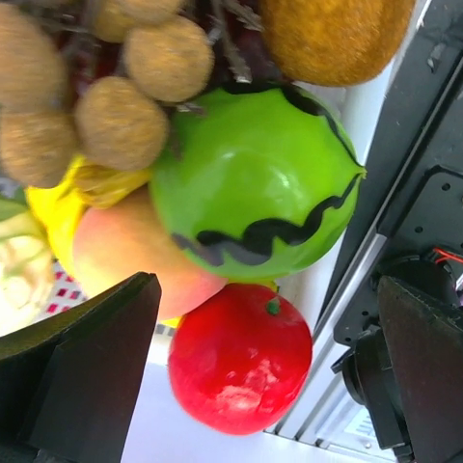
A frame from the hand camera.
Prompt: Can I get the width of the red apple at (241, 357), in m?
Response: 0.072 m

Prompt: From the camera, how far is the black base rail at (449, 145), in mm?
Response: 265 mm

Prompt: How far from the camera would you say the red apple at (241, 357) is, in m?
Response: 0.178 m

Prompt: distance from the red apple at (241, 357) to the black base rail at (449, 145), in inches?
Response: 8.0 in

